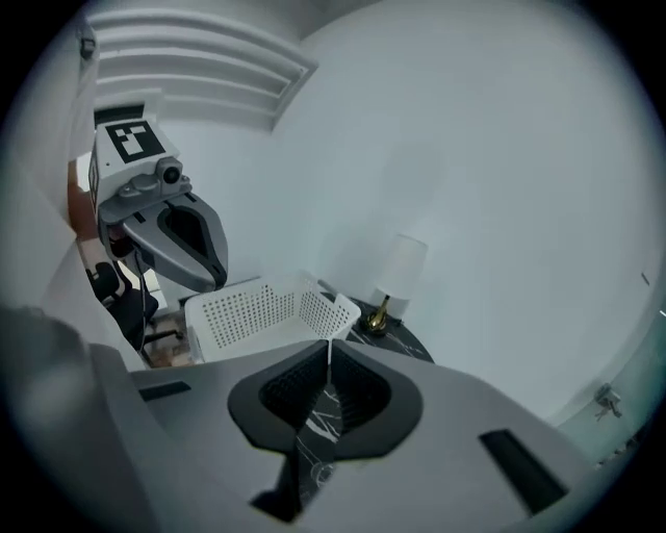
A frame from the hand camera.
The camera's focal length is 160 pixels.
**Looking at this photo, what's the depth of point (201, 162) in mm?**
About 826 millimeters.

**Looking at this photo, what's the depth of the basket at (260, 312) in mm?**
About 455 millimeters.

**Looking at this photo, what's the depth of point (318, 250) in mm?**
About 942 millimeters.

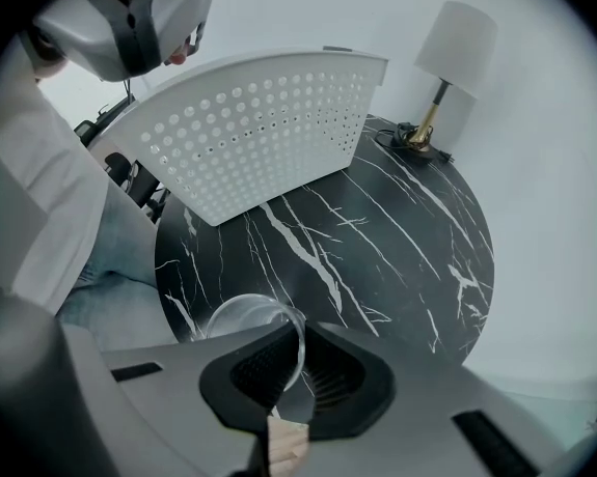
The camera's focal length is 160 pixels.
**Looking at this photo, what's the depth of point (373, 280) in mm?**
About 217 millimeters.

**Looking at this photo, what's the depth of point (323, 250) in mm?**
About 242 millimeters.

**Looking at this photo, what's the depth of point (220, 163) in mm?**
About 176 millimeters.

